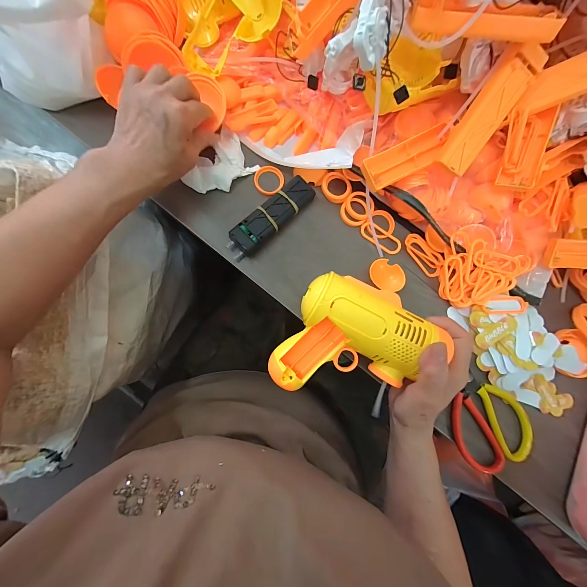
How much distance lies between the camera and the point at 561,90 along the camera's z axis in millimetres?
248

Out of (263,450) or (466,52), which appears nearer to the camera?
(263,450)

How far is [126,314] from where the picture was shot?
329 millimetres

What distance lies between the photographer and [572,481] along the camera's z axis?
1.033 ft

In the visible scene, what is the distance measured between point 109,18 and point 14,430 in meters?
0.41

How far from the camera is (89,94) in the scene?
0.959ft

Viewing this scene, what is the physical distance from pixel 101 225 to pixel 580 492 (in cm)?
56.5

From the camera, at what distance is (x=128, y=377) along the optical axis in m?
0.34

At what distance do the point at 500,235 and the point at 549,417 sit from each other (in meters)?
0.23

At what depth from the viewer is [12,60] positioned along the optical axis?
0.856 feet

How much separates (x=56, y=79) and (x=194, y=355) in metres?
0.35

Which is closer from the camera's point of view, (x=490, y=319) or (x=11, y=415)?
(x=11, y=415)

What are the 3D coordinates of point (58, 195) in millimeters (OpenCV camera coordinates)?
(-192, -80, 222)

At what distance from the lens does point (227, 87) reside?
316 mm

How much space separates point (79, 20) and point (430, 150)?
35.4 cm

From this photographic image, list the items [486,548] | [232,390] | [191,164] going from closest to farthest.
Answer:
1. [191,164]
2. [232,390]
3. [486,548]

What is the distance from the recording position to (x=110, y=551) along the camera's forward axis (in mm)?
137

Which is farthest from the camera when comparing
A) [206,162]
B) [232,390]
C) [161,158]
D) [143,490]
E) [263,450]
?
[232,390]

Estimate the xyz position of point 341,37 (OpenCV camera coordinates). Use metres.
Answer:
(0.042, -0.226, 0.240)

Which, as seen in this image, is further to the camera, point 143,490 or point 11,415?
point 11,415

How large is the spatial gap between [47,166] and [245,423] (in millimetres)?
320

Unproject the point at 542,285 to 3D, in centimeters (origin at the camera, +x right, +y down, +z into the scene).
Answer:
(29.5, -1.0, 32.1)

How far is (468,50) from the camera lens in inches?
9.82
